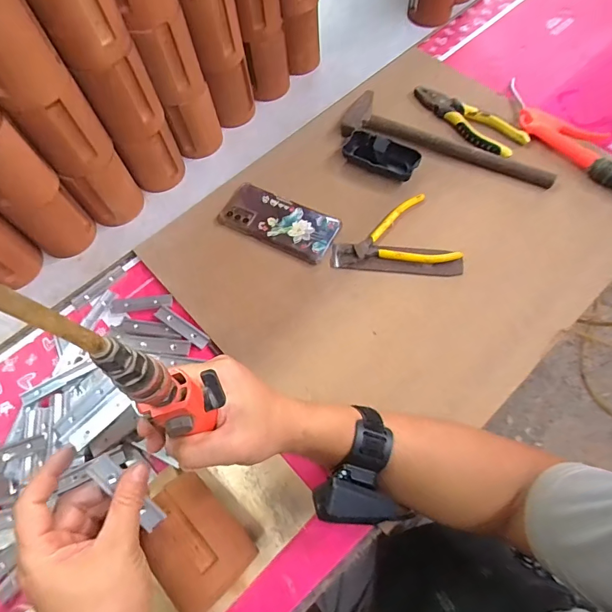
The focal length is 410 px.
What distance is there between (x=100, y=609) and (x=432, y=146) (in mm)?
618

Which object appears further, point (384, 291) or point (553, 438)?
point (553, 438)

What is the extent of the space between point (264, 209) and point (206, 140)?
148 mm

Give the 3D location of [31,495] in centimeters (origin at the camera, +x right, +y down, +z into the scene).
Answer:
(-19.9, 13.7, 30.0)

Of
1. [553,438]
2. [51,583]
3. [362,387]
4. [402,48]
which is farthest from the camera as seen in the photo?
[553,438]

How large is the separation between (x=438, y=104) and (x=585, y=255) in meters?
0.309

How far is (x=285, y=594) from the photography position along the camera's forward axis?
1.340ft

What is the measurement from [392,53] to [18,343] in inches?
27.88

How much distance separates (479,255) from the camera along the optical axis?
1.757 ft

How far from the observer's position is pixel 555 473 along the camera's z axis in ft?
1.130

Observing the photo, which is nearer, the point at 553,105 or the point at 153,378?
the point at 153,378

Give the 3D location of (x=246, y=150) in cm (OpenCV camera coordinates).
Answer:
(-9.1, -23.7, 63.4)

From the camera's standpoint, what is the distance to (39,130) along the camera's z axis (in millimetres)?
447

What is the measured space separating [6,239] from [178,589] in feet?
1.439

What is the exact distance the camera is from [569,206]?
55.0 centimetres

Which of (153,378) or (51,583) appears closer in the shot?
(153,378)

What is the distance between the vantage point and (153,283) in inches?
22.15

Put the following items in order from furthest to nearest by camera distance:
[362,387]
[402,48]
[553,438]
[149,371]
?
[553,438], [402,48], [362,387], [149,371]

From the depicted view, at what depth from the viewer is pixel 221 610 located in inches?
15.86

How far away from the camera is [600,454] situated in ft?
3.269

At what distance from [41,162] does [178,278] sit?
20.1cm

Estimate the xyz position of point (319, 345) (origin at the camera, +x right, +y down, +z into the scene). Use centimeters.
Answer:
(1.7, 4.8, 51.0)

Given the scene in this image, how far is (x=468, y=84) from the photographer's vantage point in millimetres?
652
